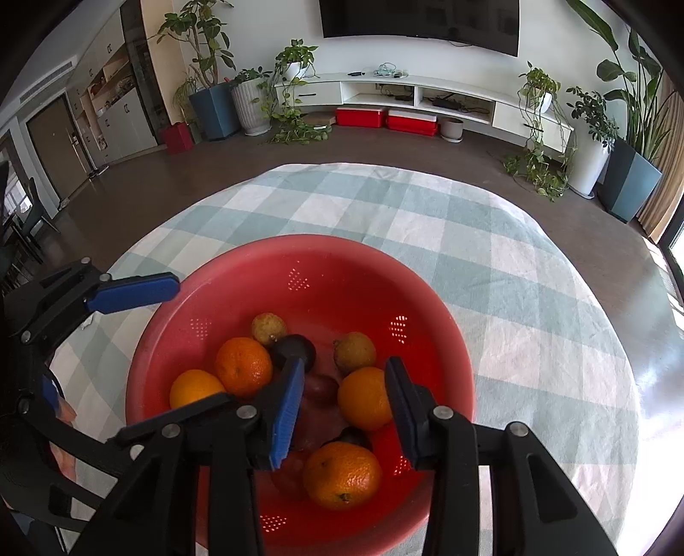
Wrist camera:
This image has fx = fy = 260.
Seen from the camera, pixel (360, 148) lies at a depth of 143.7 cm.
The vector from pixel (333, 173) to pixel (176, 128) has a length of 256.1 cm.
Pixel (176, 128) lies at roughly 174.2 cm from the camera.
